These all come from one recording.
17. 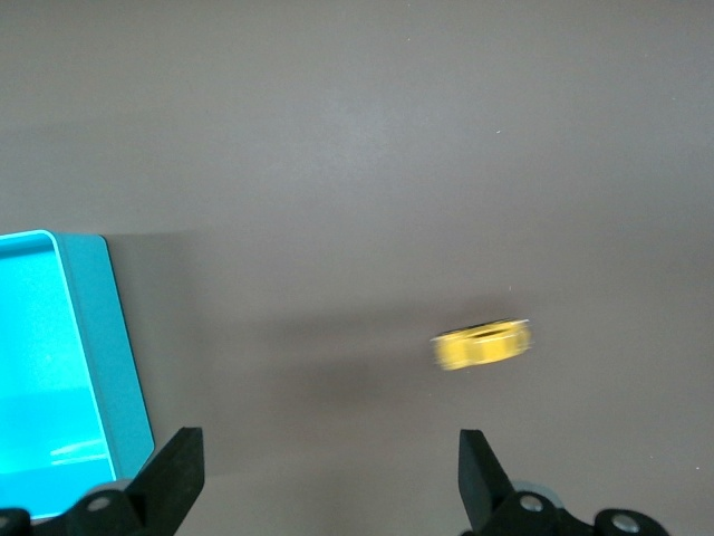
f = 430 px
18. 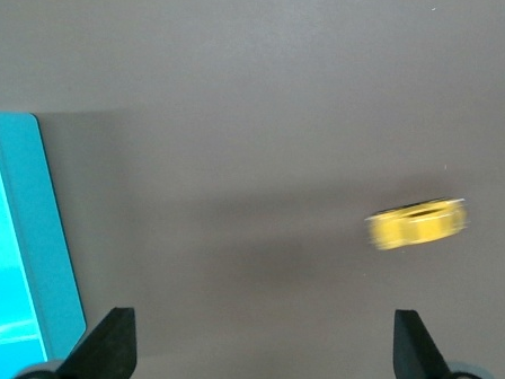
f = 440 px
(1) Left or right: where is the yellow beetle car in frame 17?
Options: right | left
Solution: right
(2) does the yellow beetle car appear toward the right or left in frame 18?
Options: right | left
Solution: right
